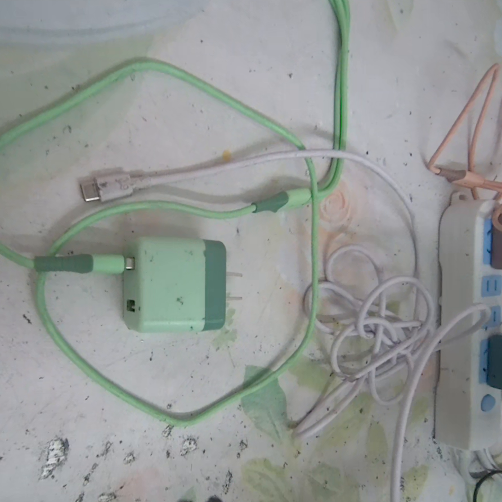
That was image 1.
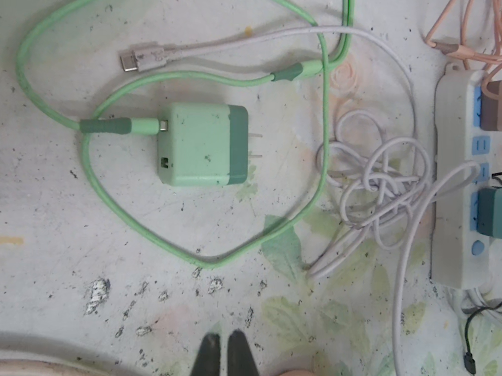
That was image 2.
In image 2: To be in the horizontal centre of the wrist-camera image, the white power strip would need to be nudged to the left.
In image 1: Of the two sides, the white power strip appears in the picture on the right.
